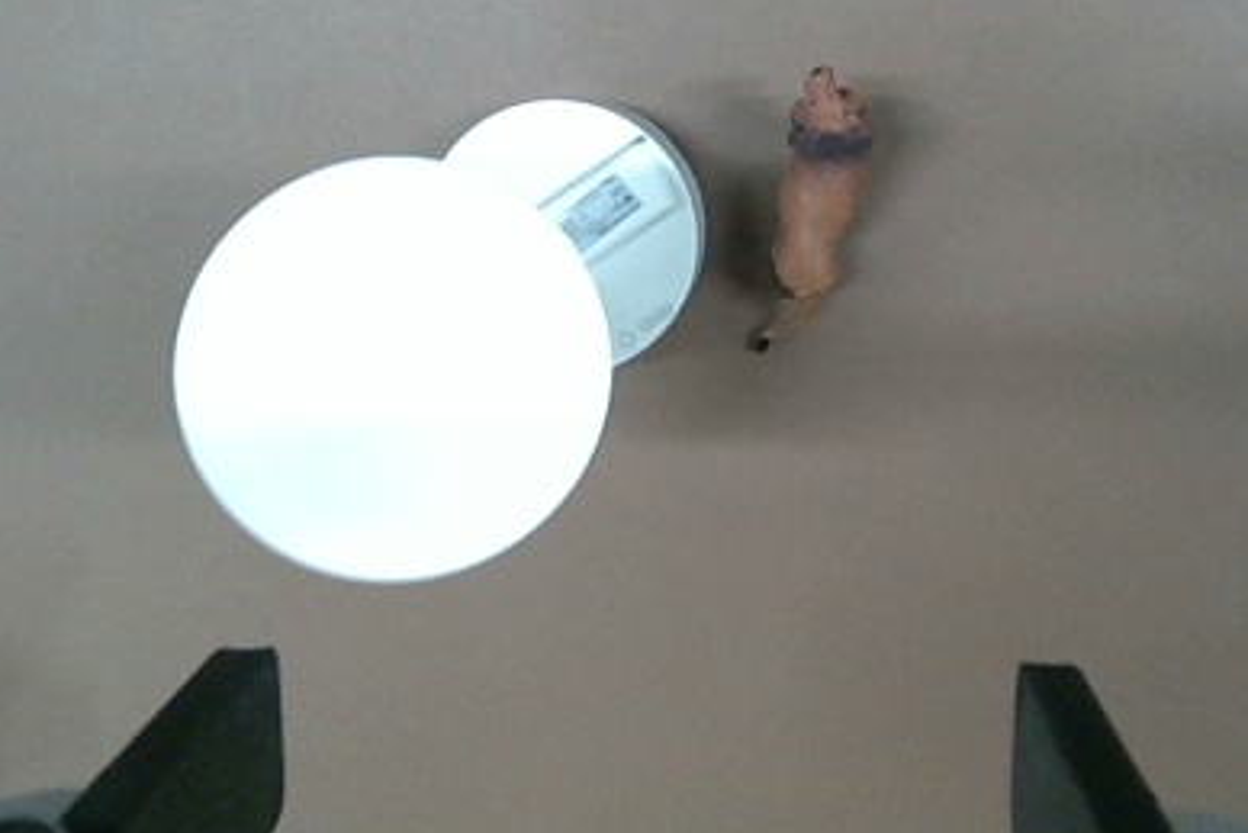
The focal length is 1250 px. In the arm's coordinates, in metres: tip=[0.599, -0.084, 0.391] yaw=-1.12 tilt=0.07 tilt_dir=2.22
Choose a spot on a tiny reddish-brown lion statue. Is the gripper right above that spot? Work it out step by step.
Tiny reddish-brown lion statue: at (828, 120)
Going straight down, the gripper lands at: (768, 309)
Gap right in the picture ≈ 0.027 m
Gap up in the picture ≈ 0.084 m
Picture right, in the arm's axes = (cos(yaw), sin(yaw)) = (cos(-1.12), sin(-1.12)) = (0.436, -0.900)
Picture up, in the arm's axes = (-sin(yaw), cos(yaw)) = (0.900, 0.436)
Move = gap right × picture right + gap up × picture up = 0.027 × (0.436, -0.900) + 0.084 × (0.900, 0.436) = (0.087, 0.012) m
New position = tip + move = (0.599, -0.084) + (0.087, 0.012) = (0.686, -0.072) m
Distance to move = √(0.087² + 0.012²) = 0.088 m
Lined up (within 0.02 m)? 0.088 ≥ 0.02, so no
